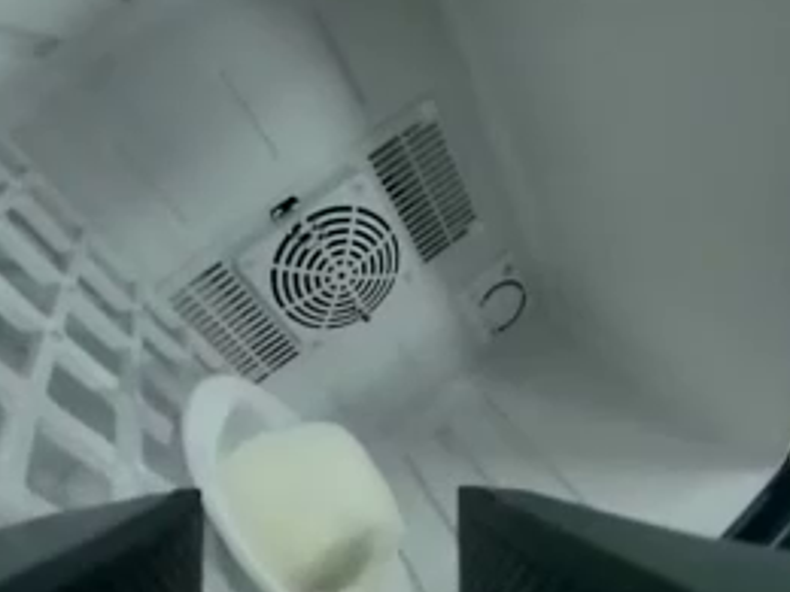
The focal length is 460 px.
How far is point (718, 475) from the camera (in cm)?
22.8
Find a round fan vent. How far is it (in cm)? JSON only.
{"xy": [332, 271], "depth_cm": 26.5}
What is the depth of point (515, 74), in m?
0.226
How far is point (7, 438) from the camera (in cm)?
8.0
